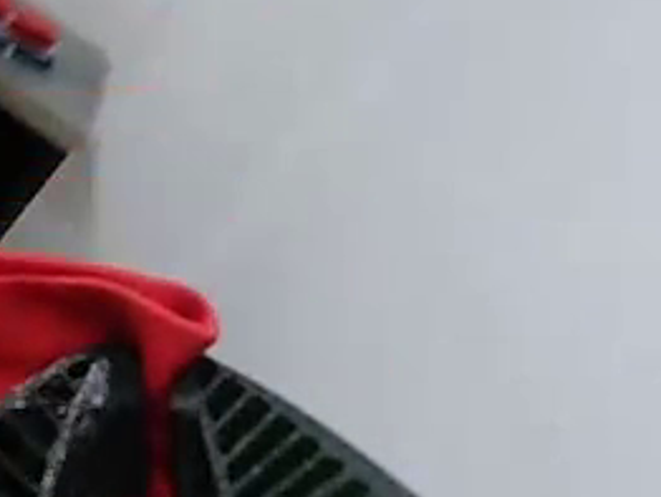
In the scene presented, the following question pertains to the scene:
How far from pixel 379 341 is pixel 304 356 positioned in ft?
0.317

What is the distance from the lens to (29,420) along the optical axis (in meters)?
0.114

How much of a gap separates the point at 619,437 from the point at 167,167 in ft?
2.729

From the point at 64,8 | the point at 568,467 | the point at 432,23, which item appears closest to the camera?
the point at 568,467

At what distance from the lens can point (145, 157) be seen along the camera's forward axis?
1.487 metres

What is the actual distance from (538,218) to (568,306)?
0.095m

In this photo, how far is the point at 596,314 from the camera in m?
0.779

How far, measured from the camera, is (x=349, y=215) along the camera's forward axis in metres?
1.067

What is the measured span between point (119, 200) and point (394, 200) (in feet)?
1.858

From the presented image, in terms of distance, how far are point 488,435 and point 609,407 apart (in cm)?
9.7

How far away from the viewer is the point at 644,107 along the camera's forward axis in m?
0.852

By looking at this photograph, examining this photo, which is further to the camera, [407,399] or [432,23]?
[432,23]

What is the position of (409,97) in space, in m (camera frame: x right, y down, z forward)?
(0.076, -0.144, 1.095)

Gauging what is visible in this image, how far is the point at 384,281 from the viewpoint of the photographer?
0.976m

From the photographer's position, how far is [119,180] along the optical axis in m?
1.512

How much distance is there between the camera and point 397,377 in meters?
0.898

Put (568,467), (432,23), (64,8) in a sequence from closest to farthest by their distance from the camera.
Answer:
1. (568,467)
2. (432,23)
3. (64,8)

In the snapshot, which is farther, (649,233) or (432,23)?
(432,23)

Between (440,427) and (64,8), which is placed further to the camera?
(64,8)

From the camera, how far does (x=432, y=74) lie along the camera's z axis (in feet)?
3.564

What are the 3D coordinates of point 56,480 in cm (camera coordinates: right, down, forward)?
(-2.5, 2.1, 10.5)

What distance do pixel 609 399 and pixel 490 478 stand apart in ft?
0.314

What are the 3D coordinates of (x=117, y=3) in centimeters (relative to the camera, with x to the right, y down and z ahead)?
(-29.8, -34.3, 156.7)
